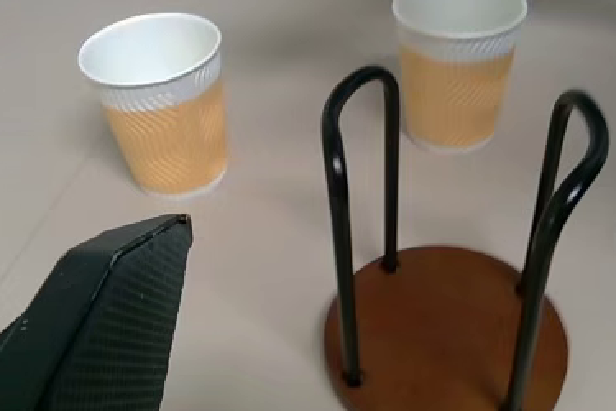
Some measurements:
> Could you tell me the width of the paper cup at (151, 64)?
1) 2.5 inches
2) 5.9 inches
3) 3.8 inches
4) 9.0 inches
1)
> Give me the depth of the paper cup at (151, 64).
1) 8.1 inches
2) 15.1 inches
2)
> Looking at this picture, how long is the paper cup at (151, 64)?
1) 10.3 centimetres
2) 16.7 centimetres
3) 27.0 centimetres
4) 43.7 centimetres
1)
